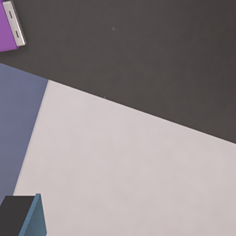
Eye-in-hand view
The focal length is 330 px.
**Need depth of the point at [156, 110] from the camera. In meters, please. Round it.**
0.29

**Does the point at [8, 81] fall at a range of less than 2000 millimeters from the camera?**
Yes.

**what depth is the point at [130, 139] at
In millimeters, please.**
306

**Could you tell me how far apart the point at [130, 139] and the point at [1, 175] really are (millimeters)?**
1313

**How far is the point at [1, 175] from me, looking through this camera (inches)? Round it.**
58

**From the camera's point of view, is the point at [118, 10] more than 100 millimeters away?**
Yes.

